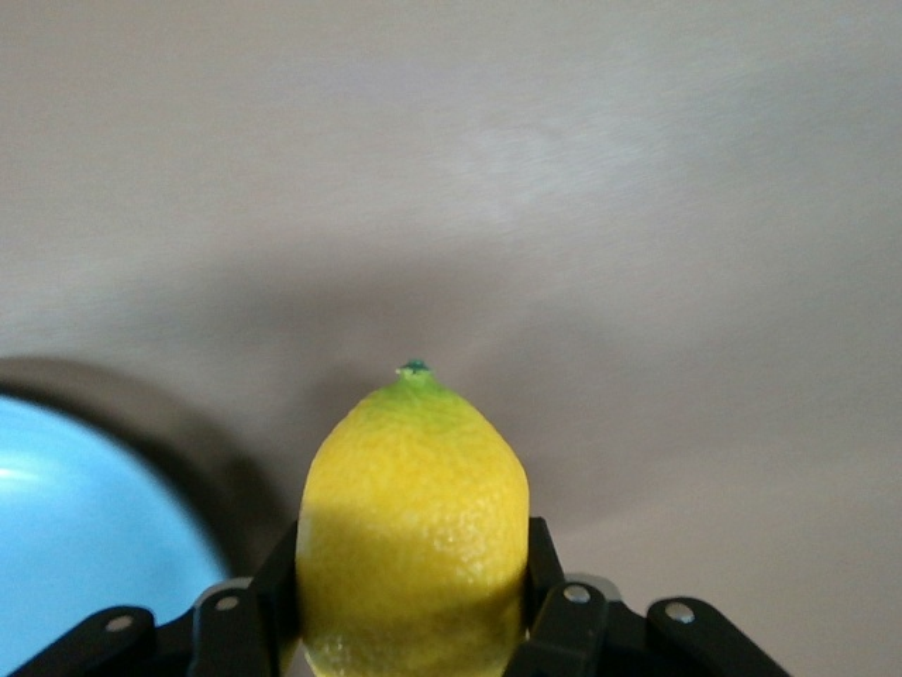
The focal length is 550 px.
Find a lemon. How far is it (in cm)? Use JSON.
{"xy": [415, 518], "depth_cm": 11.9}
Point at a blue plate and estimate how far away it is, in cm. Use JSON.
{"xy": [99, 535], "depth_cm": 21.0}
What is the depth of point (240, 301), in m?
0.203
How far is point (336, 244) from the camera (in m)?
0.200
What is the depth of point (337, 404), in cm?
21.1
